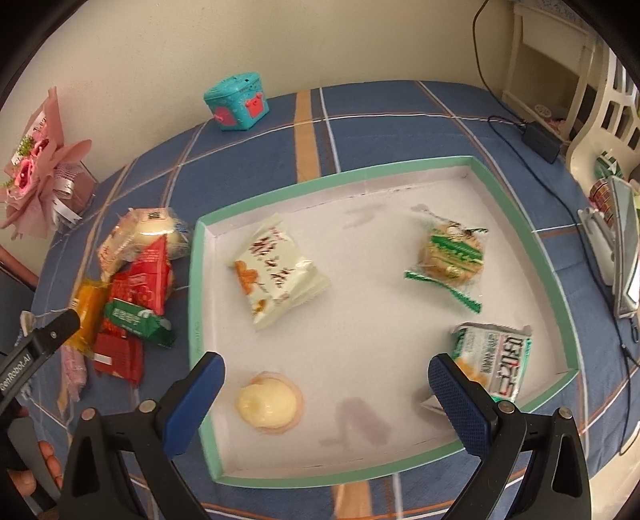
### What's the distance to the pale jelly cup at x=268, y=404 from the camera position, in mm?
Somewhere near 135 millimetres.

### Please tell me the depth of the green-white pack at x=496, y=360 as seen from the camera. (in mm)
120 millimetres from the camera.

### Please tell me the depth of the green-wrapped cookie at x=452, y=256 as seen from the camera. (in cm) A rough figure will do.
The depth is 16 centimetres.

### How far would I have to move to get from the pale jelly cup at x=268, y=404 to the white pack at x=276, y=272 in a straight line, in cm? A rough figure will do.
About 10 centimetres apart.

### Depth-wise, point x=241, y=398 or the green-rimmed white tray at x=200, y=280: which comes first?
Should be point x=241, y=398.

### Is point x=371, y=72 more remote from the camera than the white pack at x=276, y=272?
yes

